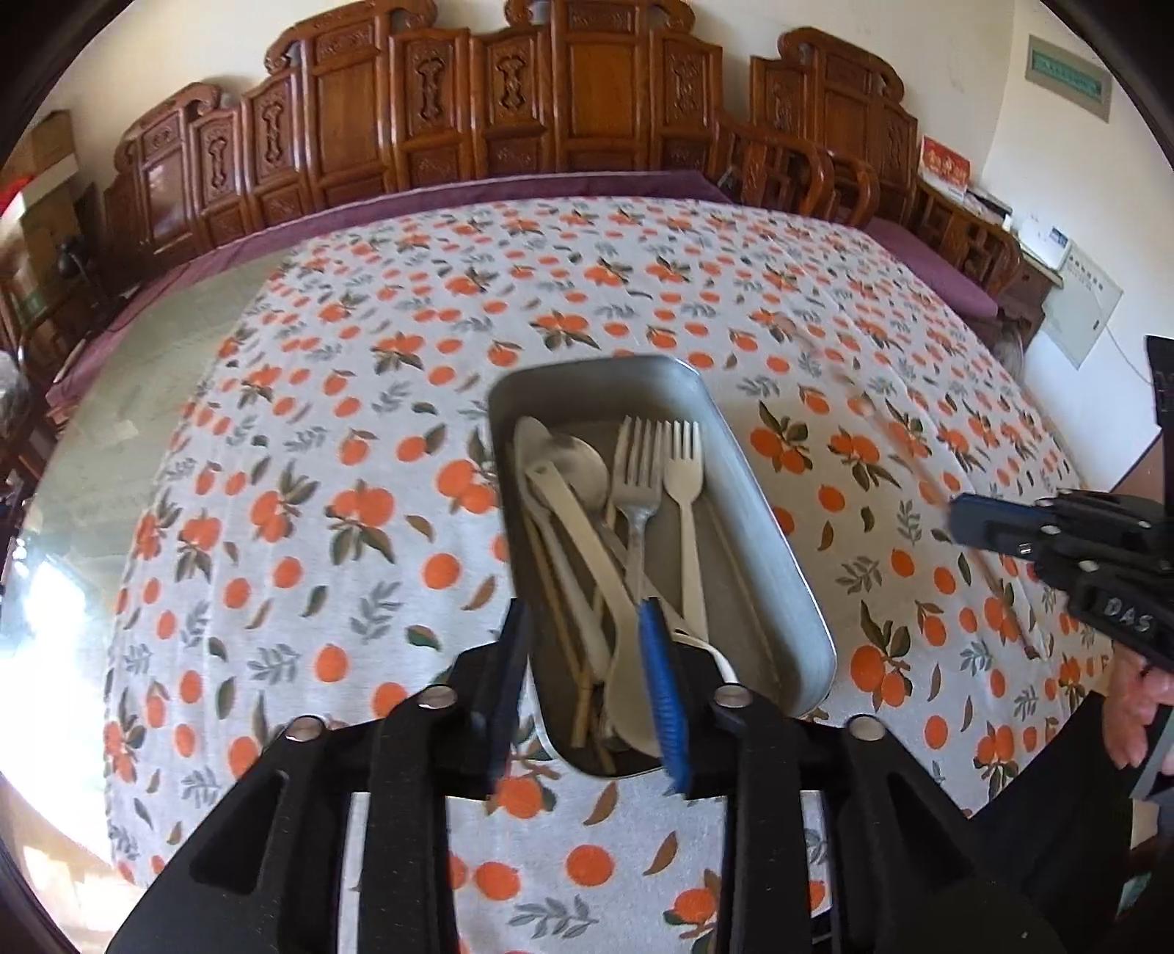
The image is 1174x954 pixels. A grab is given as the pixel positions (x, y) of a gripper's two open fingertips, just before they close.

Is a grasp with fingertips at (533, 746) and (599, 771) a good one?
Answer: No

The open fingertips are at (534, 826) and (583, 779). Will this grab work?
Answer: No

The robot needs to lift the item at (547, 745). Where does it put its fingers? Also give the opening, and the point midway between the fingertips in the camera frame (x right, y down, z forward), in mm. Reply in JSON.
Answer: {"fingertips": [[543, 783], [588, 734]], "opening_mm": 28, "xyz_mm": [-8, 104, 159]}

